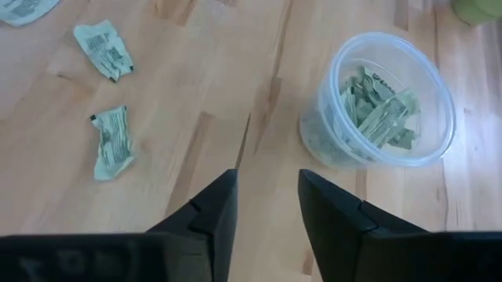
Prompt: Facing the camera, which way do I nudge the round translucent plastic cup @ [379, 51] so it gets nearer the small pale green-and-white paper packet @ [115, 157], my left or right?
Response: right

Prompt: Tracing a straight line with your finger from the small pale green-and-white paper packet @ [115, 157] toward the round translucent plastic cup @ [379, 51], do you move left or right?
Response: right

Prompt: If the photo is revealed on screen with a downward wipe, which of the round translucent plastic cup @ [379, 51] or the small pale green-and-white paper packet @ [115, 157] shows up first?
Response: the round translucent plastic cup

